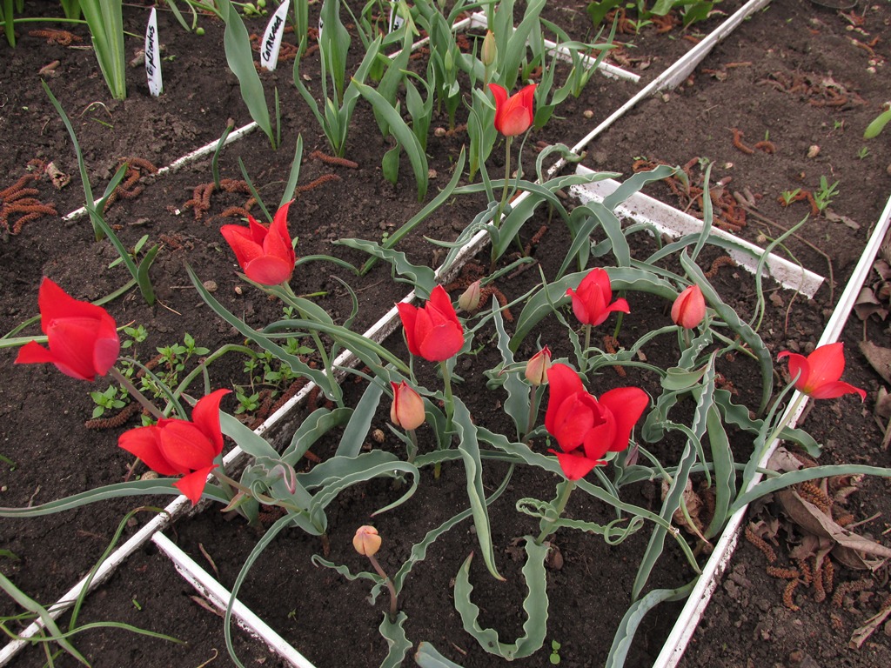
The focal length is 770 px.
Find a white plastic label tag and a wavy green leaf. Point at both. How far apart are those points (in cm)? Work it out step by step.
White plastic label tag: at (153, 56), depth ≈ 94.5 cm
Wavy green leaf: at (474, 481), depth ≈ 56.8 cm
Difference across the image ≈ 58.5 cm
Depth difference = 94.5 - 56.8 = 37.7 cm
Straight-line distance = sqrt(difference across the image^2 + depth difference^2) = sqrt(58.5^2 + 37.7^2) = 69.6 cm
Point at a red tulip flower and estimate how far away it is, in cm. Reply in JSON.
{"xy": [182, 445], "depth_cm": 47.0}
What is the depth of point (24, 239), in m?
0.872
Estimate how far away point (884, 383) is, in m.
0.839
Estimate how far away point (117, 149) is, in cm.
97.0
